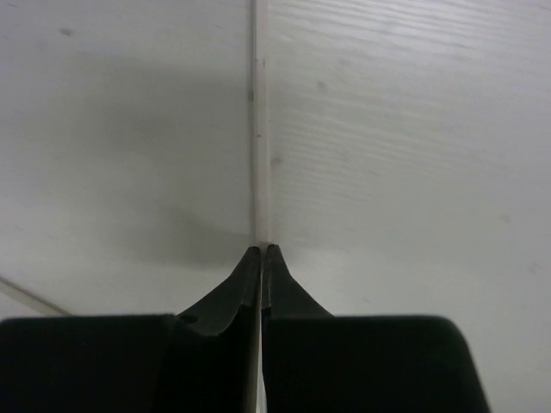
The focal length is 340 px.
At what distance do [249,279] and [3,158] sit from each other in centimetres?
11.4

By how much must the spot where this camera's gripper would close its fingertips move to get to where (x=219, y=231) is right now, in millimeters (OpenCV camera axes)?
(-20, -9, 2)

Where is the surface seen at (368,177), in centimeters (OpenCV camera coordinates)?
(3.9, -1.3, 14.4)

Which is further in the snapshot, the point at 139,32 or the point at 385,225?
the point at 385,225

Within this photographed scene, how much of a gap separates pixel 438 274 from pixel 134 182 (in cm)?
14.6

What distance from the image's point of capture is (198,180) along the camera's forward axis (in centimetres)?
14.1

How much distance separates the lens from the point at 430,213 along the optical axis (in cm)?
15.2

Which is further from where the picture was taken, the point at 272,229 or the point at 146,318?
the point at 272,229

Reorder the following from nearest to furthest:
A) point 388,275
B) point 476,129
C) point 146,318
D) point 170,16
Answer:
1. point 146,318
2. point 170,16
3. point 476,129
4. point 388,275

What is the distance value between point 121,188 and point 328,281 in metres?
0.10

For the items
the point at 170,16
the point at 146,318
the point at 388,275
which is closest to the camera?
the point at 146,318

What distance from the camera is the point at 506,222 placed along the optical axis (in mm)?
155

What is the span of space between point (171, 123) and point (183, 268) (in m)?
0.07

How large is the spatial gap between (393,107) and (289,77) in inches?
1.68

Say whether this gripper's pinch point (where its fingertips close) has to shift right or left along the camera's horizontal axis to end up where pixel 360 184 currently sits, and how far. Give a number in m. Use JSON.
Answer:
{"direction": "right", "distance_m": 0.041}

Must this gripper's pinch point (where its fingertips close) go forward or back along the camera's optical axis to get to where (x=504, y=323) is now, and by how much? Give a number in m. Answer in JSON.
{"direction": "forward", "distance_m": 0.030}

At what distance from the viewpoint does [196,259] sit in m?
0.16

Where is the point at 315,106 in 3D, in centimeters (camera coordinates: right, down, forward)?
(1.5, -4.0, 13.2)

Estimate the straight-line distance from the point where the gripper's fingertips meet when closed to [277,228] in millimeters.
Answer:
12

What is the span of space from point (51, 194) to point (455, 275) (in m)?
0.19

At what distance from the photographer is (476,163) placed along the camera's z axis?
5.65 inches

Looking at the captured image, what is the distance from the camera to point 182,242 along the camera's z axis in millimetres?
152

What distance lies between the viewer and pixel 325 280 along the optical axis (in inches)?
6.45

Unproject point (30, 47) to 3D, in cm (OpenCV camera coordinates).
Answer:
(-8.7, -5.7, 11.9)

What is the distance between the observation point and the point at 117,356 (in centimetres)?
3.1

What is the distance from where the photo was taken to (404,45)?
0.12 m

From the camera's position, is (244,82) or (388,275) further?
(388,275)
